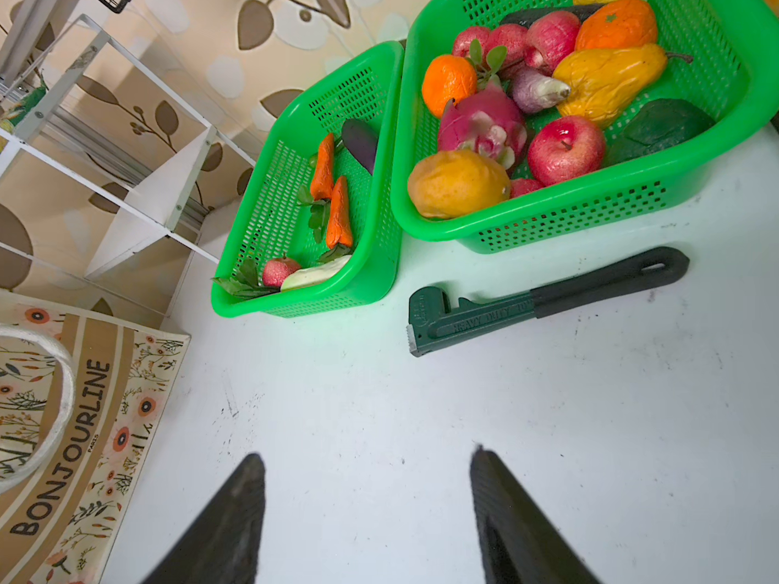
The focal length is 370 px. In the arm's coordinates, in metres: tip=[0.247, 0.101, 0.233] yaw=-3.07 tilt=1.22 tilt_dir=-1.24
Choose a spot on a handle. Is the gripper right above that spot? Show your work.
Handle: pixel (654, 268)
Spot straight below the gripper: (565, 533)
Offset right in the picture ≈ 0.112 m
Offset up in the picture ≈ 0.144 m
Picture right, in the arm's axes = (cos(yaw), sin(yaw)) = (cos(-3.07), sin(-3.07)) = (-0.997, -0.072)
Picture up, in the arm's axes = (-sin(yaw), cos(yaw)) = (0.072, -0.997)
Move = offset right * picture right + offset up * picture up = 0.112 * (-0.997, -0.072) + 0.144 * (0.072, -0.997) = (-0.101, -0.152) m
New position = tip + move = (0.247, 0.101) + (-0.101, -0.152) = (0.146, -0.051) m
Distance to move = sqrt((-0.101)^2 + (-0.152)^2) = 0.182 m
Lined up (within 0.02 m)? 0.182 >= 0.02, so no
